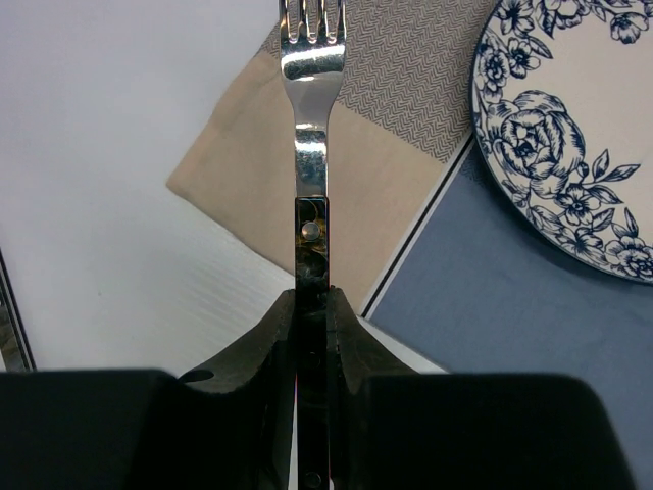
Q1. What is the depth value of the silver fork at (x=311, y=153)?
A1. Approximately 140 millimetres.

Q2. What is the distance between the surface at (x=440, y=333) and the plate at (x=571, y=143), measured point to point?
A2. Approximately 139 millimetres.

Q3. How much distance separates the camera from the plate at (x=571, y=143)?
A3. Approximately 240 millimetres.

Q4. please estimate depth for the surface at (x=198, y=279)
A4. Approximately 242 millimetres.

